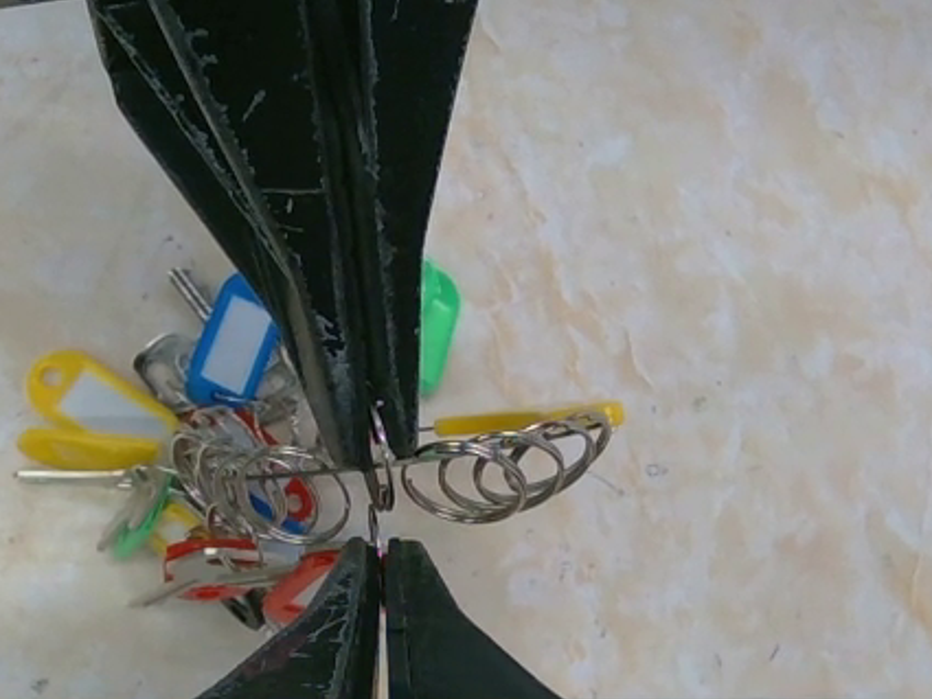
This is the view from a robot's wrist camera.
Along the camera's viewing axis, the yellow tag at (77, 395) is 253 mm out.
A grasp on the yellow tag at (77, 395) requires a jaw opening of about 18 mm.
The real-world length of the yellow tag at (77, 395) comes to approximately 41 mm.
